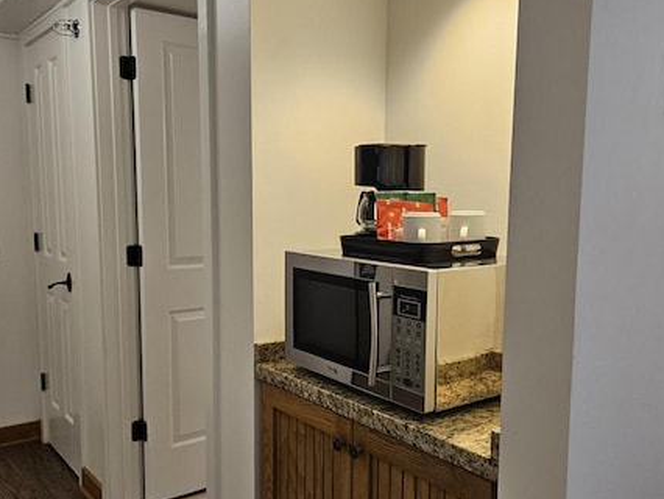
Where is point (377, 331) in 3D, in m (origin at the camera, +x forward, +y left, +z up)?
(1.36, -0.09, -0.17)

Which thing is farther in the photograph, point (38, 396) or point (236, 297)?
point (38, 396)

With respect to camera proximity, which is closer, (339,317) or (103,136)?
(339,317)

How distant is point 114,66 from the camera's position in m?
2.53

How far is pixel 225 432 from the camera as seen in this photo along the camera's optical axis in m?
1.86

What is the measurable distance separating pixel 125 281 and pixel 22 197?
123 cm

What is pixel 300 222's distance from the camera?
177 cm

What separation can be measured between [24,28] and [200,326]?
1743mm

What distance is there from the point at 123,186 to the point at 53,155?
2.21 feet

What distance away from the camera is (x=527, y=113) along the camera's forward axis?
0.99 metres

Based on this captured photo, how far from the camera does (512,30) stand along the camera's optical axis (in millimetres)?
1585

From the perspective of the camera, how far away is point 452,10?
1730 millimetres

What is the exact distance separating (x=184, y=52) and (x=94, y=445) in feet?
5.58

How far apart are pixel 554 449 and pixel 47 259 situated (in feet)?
9.48

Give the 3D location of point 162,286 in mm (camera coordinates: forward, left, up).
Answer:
(2670, 689, -150)

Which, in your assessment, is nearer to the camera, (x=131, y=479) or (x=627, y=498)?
(x=627, y=498)

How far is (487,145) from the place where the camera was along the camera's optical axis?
1.67 meters

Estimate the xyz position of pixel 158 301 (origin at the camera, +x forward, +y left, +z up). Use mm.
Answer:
(2657, 705, -213)

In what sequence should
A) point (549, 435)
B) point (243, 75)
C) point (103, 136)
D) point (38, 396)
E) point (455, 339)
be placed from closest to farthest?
point (549, 435), point (455, 339), point (243, 75), point (103, 136), point (38, 396)

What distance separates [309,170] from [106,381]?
141 centimetres

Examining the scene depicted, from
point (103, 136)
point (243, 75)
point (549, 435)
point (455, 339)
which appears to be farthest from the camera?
point (103, 136)

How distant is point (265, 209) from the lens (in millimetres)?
1693

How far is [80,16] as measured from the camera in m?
2.61
